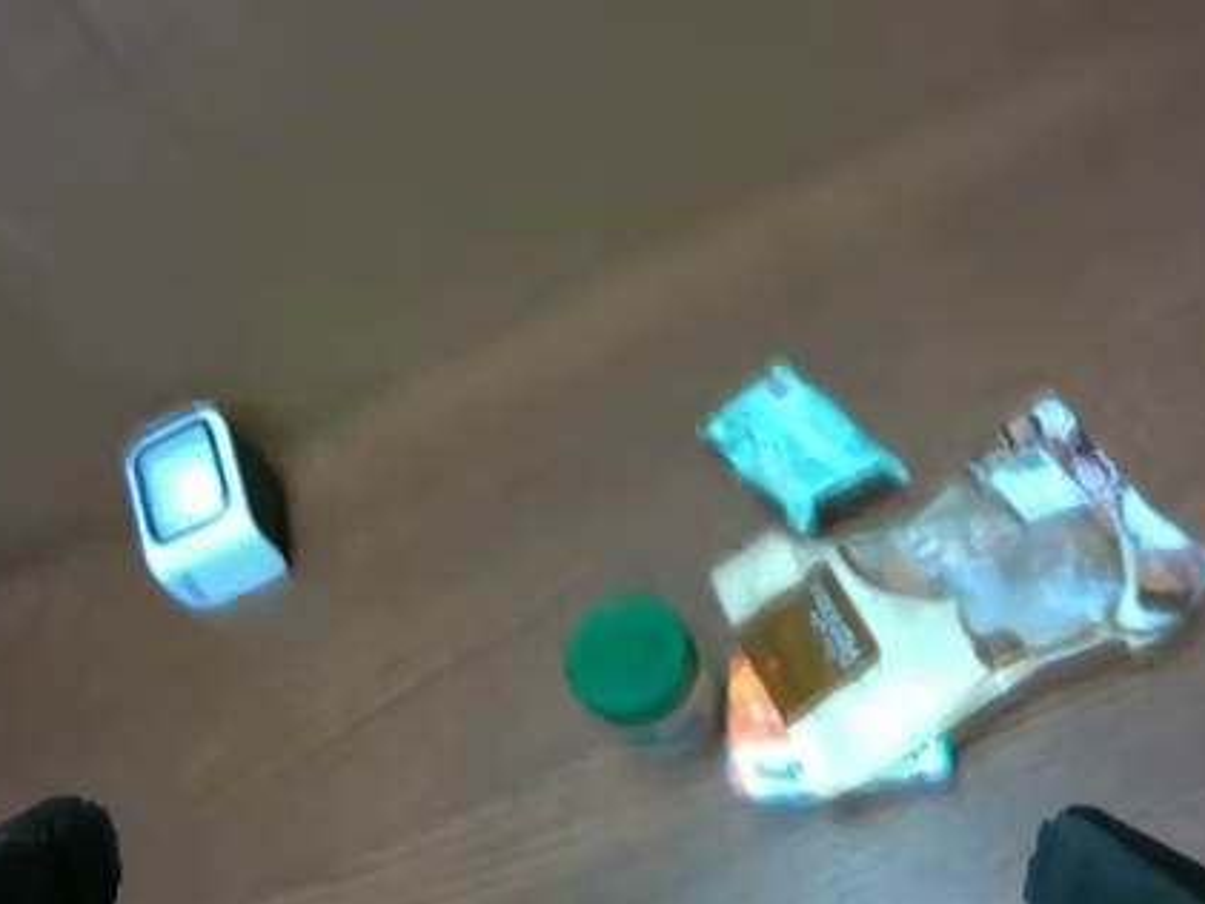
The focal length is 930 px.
<question>For a 15 cm opening, is the green cap located at column 633, row 656 narrow enough?
Options: Yes | No</question>
<answer>Yes</answer>
<question>How far should the jaws open to grab the teal packet located at column 791, row 441?
Options: 6.9 cm | 3.3 cm</question>
<answer>6.9 cm</answer>
<question>The green cap located at column 633, row 656 or the teal packet located at column 791, row 441, farther from camera?
Options: the green cap | the teal packet</question>
<answer>the teal packet</answer>
